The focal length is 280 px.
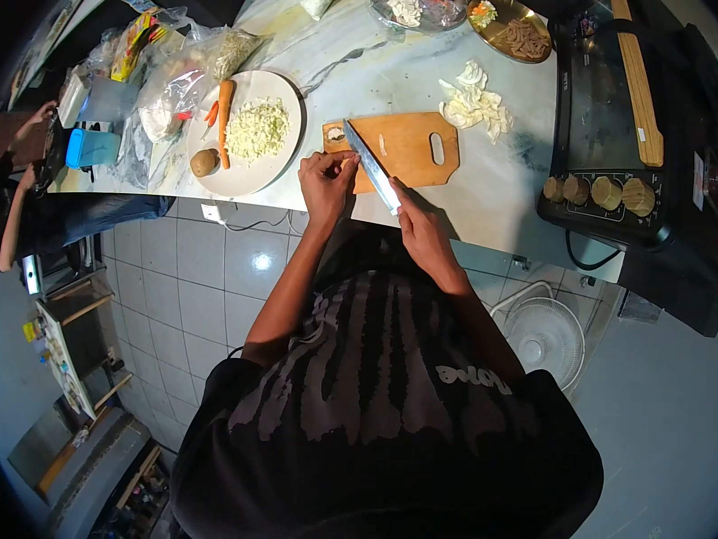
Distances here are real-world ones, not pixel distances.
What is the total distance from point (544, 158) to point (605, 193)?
0.738ft

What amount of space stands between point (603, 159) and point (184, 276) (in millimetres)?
2123

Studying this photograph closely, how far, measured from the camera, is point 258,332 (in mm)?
411

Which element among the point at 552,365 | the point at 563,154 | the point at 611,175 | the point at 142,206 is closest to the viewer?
the point at 611,175

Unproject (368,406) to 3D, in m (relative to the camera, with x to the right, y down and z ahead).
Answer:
(0.007, 0.113, 0.209)

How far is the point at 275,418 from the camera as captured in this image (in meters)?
0.191

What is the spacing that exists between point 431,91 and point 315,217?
12.23 inches

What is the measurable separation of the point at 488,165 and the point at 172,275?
76.58 inches

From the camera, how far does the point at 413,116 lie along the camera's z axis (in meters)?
0.418

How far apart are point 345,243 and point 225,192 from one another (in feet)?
1.009

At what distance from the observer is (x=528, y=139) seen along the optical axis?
415 mm

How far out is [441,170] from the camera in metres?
0.446

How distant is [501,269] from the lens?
1.372 metres

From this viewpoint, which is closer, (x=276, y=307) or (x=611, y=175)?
(x=611, y=175)

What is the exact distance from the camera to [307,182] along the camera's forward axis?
41.8 cm

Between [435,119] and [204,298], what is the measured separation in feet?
5.743

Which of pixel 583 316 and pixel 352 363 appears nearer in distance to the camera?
pixel 352 363

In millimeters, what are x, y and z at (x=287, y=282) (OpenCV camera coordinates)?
(-112, 19, 423)

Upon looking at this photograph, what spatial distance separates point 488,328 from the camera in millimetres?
395

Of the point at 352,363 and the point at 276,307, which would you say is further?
the point at 276,307

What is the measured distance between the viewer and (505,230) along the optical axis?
47.1 centimetres

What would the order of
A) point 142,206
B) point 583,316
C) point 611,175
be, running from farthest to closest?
point 583,316
point 142,206
point 611,175

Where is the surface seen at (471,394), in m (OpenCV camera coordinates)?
(0.101, 0.114, 0.217)
